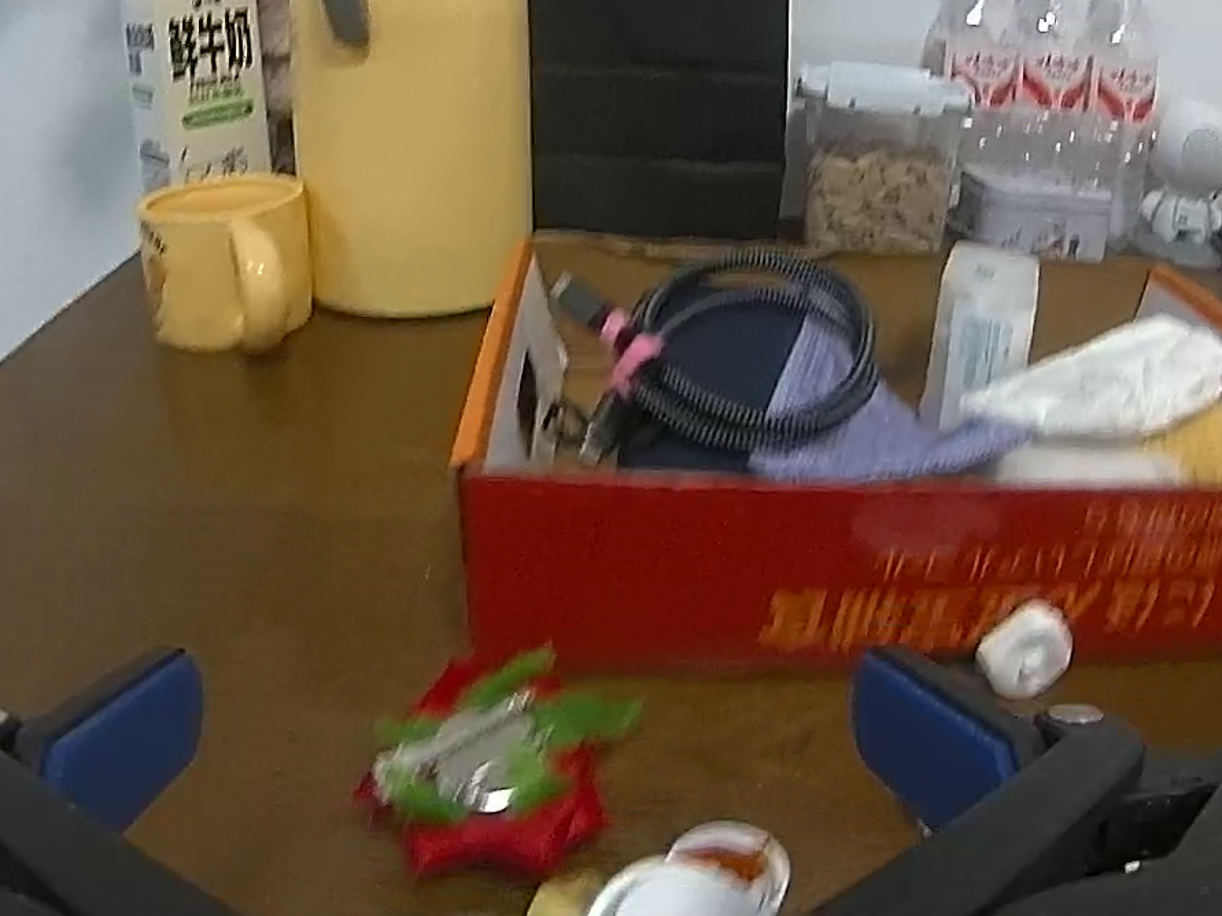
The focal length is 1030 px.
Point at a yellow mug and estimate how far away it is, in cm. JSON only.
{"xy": [228, 269], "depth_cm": 50.5}
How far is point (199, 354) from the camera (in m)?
0.529
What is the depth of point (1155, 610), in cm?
27.4
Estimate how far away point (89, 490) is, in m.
0.401
